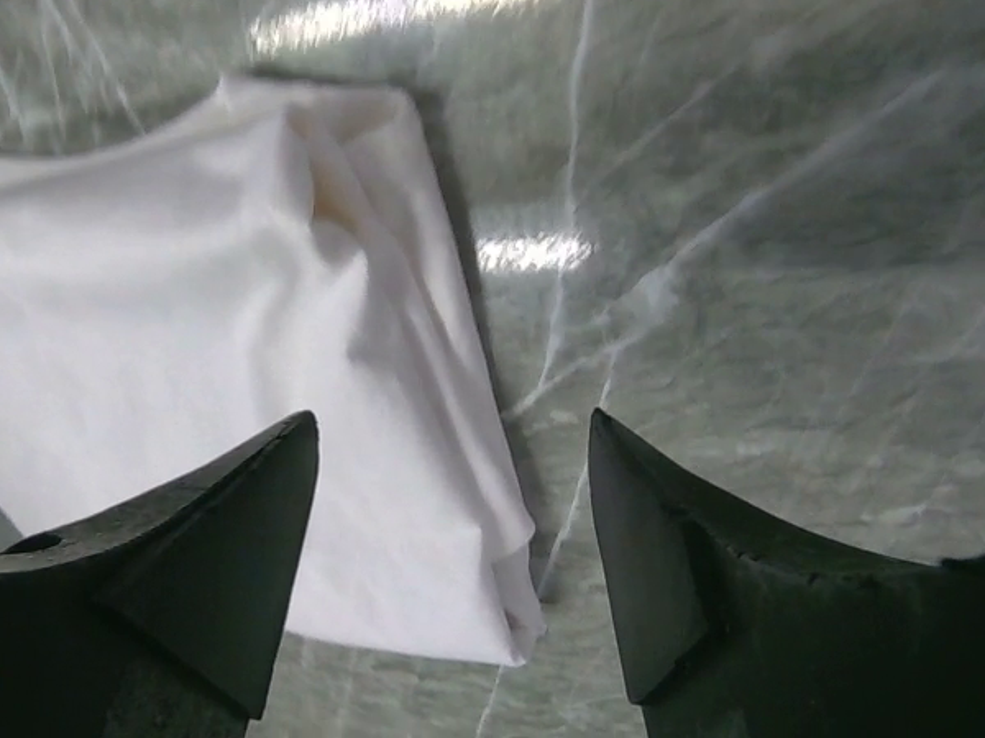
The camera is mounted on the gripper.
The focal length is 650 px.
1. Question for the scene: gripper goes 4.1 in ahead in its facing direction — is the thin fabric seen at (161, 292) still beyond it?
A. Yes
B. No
B
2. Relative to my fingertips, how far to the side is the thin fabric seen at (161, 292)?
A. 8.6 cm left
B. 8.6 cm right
A
